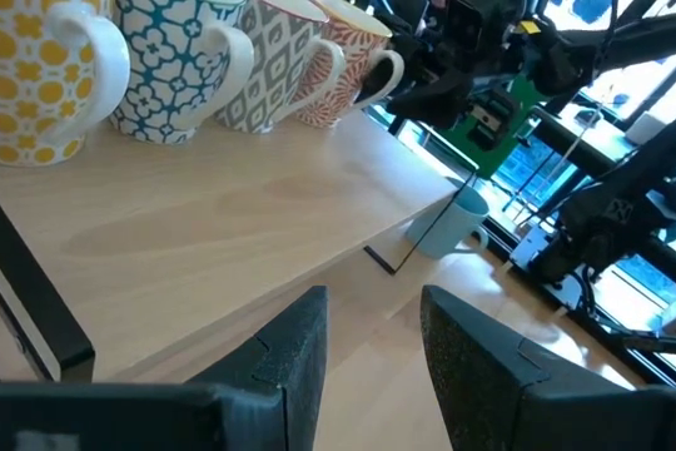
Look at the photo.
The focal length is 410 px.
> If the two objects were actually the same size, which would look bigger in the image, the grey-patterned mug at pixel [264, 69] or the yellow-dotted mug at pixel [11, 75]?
The yellow-dotted mug.
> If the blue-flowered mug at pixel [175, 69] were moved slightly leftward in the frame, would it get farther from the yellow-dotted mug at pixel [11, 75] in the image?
No.
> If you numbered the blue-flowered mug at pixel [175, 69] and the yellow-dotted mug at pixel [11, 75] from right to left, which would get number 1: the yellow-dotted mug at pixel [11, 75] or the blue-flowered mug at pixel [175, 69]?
The blue-flowered mug.
